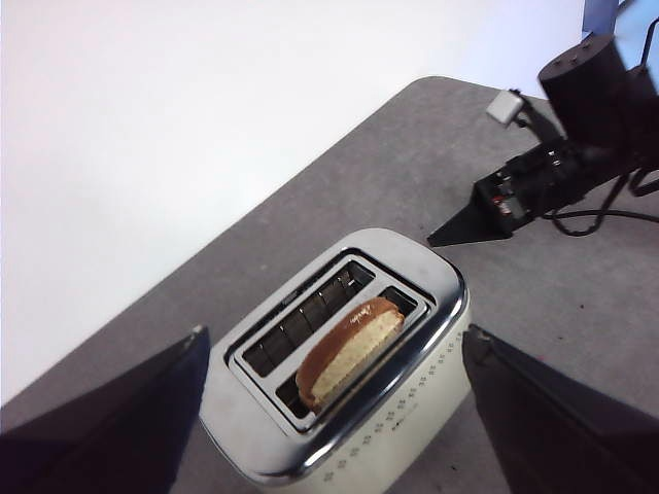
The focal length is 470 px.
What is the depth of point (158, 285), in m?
0.77
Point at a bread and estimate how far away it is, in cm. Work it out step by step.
Location: (357, 339)
Endpoints: (300, 396), (392, 303)
Span in pixels = √((392 - 300)² + (396 - 303)²) = 131 px
Actual span ≈ 10.2 cm
Depth = focal length · actual span / span in pixels = 470 · 10.2 / 131 = 36.6 cm
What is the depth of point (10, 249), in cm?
59.9
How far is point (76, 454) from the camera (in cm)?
7.4
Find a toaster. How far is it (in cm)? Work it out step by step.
Location: (353, 447)
Endpoints: (243, 474), (452, 265)
Span in pixels = √((452 - 243)² + (474 - 265)²) = 296 px
Actual span ≈ 24.6 cm
Depth = focal length · actual span / span in pixels = 470 · 24.6 / 296 = 39.1 cm
